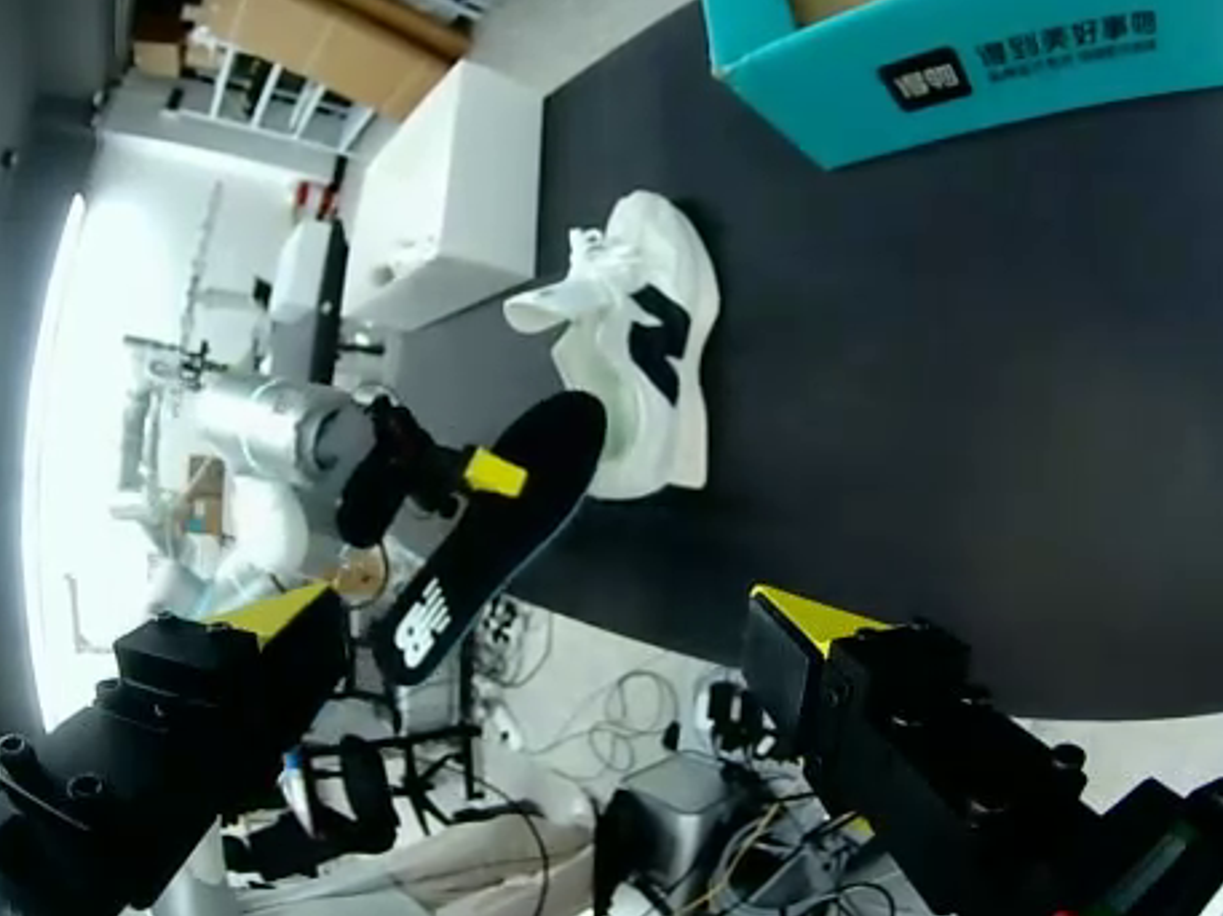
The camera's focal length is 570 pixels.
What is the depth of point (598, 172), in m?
0.650
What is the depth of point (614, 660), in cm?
152.8
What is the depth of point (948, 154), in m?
0.317
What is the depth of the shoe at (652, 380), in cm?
51.7
